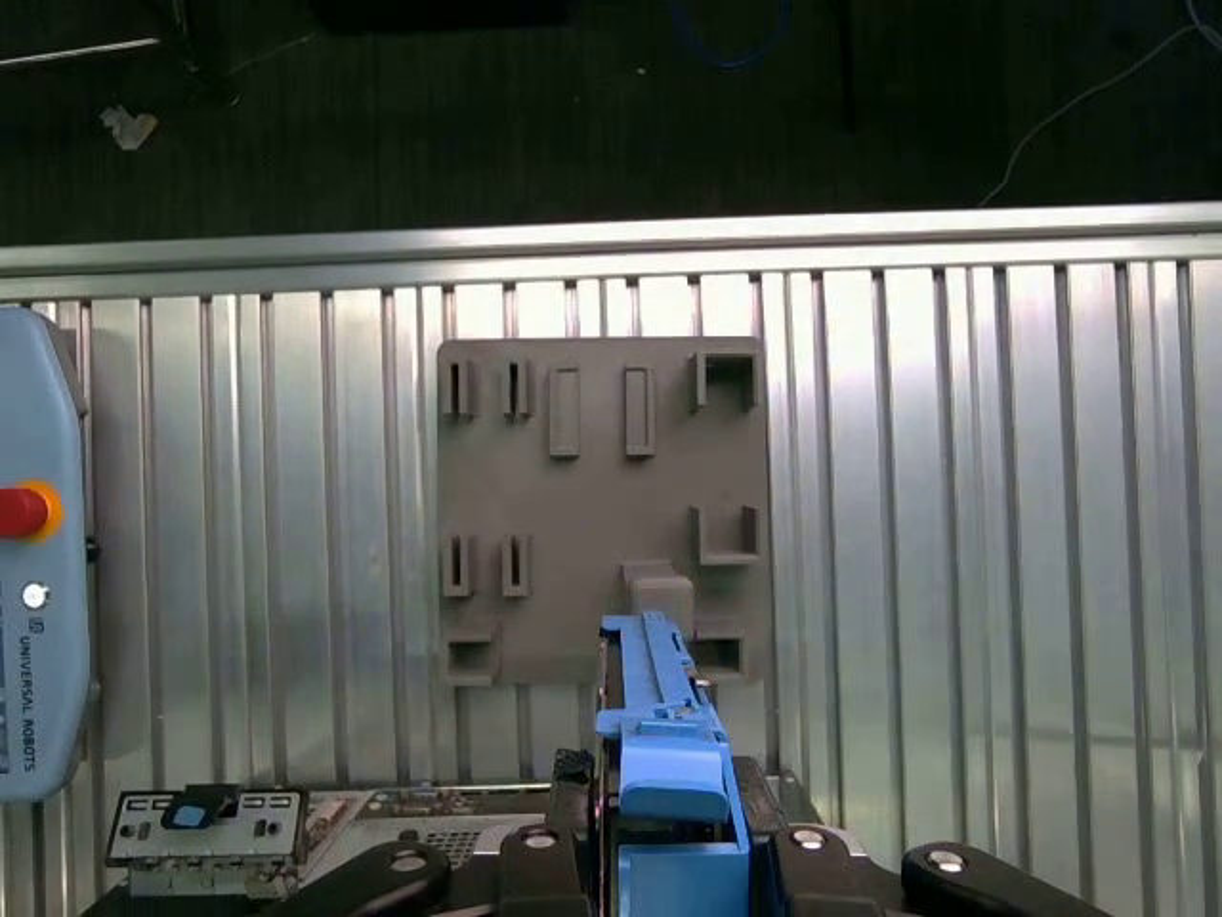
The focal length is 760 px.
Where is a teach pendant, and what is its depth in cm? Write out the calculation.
Position in the image: (29, 575)
Endpoints: (47, 323), (47, 799)
Span in pixels = 799 - 323 = 476 px
Actual span ≈ 28.4 cm
Depth = focal length · actual span / span in pixels = 760 · 28.4 / 476 = 45.3 cm
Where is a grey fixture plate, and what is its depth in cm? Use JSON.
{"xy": [602, 505], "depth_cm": 47.5}
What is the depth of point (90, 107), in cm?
130.6
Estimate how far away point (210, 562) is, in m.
0.486
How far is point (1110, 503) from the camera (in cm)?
48.8
